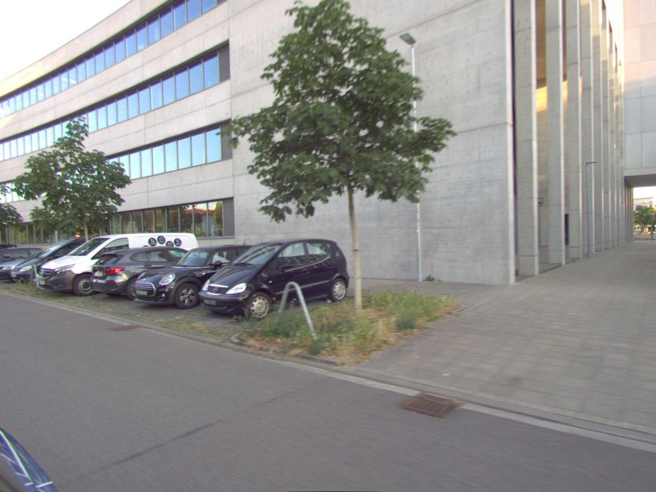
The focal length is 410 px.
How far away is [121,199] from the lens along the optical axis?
1617 centimetres

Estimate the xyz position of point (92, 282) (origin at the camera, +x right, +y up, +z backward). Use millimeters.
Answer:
(-6963, -1001, -11358)

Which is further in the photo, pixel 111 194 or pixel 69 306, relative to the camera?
pixel 111 194

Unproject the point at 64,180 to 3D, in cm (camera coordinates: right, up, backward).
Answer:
(-1027, 237, -1499)

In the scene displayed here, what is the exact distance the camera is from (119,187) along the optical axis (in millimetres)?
15569

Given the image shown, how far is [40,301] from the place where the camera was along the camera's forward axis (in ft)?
39.5

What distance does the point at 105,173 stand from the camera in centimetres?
1551

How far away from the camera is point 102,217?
15.2 metres

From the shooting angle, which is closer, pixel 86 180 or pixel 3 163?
pixel 86 180

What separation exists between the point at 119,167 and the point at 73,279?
18.6 ft

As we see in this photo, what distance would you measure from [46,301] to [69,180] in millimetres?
4948

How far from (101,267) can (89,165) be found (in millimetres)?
5808

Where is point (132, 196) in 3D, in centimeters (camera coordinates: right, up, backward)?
(-1221, 281, -2374)

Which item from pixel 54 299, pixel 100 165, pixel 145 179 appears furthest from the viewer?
pixel 145 179

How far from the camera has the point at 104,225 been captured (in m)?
16.1

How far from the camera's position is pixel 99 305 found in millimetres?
10841

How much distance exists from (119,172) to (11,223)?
13.5 meters

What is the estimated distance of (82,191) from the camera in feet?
48.8

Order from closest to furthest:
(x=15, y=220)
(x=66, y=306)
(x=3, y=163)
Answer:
(x=66, y=306)
(x=15, y=220)
(x=3, y=163)

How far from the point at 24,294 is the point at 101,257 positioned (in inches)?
154

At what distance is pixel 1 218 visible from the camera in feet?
74.5

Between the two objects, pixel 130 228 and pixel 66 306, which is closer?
pixel 66 306

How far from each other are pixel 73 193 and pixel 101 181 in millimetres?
1046
